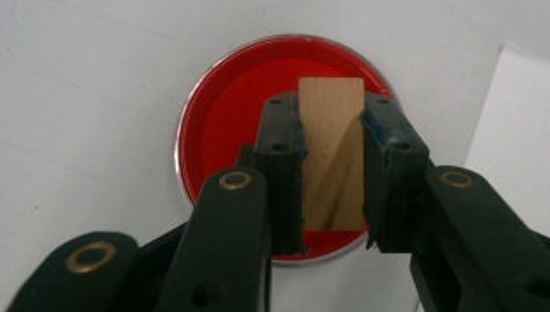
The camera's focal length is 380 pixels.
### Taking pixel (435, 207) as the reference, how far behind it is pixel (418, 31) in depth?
roughly 69 millimetres

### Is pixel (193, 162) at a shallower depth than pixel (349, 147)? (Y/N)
N

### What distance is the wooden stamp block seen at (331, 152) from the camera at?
roughly 96 millimetres

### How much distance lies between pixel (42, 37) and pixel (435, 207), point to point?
roughly 162 millimetres

